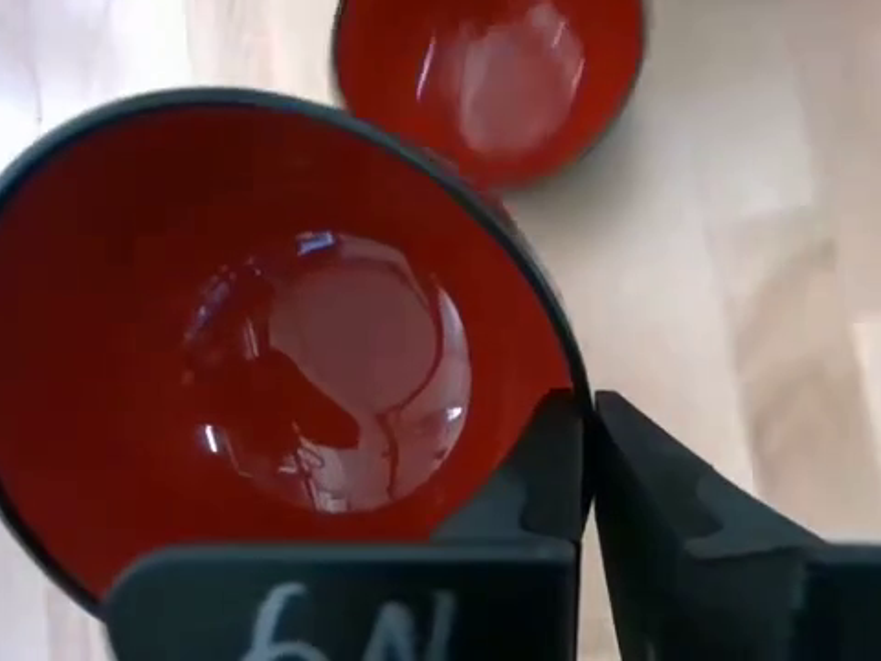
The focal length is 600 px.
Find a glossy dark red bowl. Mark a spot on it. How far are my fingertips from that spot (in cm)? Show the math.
Where the fingertips would meet: at (572, 428), depth ≈ 10.9 cm
Glossy dark red bowl: at (494, 79), depth ≈ 24.1 cm
Forward = object depth - fingertip depth = 24.1 - 10.9 = 13.2 cm
Right of the fingertips ≈ -1.9 cm
Down from the fingertips ≈ -11.9 cm
Straight-line distance = sqrt(forward^2 + right^2 + down^2) = sqrt(13.2^2 + (-1.9)^2 + (-11.9)^2) = 17.9 cm
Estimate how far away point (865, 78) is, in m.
0.248
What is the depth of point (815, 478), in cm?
23.9
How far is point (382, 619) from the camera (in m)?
0.035
